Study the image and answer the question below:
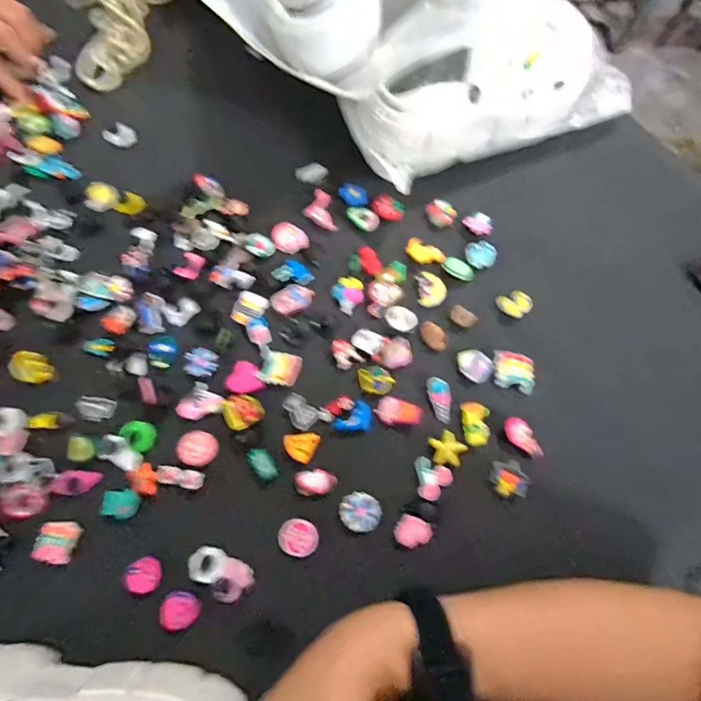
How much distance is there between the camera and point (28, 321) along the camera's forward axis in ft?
1.187

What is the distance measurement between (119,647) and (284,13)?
0.491 metres

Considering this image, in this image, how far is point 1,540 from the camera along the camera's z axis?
30.5cm

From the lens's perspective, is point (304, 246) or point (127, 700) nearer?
point (127, 700)

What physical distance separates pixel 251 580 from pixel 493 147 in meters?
0.440

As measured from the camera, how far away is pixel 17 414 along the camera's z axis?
1.115 feet

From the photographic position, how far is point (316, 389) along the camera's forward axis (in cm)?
33.9

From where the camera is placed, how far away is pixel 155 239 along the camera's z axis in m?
0.391

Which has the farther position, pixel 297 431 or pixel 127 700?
pixel 297 431

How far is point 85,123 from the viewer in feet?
1.443

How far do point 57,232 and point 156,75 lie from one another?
21.8 cm

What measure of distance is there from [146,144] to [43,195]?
0.115 m

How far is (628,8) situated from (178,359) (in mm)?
2101

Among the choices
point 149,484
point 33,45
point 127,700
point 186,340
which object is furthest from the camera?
point 33,45

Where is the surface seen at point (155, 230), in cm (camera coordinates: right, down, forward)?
(-19.0, -11.7, 39.4)

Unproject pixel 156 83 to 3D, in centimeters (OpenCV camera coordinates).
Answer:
(-21.9, -30.2, 45.7)

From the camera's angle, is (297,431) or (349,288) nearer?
(297,431)

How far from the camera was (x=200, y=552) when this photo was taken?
29.9cm

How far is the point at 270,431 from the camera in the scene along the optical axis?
1.074ft

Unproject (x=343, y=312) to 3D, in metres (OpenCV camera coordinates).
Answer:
(-0.006, -0.034, 0.365)

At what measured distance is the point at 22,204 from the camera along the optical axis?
404 millimetres

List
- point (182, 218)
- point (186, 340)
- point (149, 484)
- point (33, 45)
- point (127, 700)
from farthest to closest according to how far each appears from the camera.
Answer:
point (33, 45) > point (182, 218) > point (186, 340) > point (149, 484) > point (127, 700)

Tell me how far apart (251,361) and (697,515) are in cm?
47.1
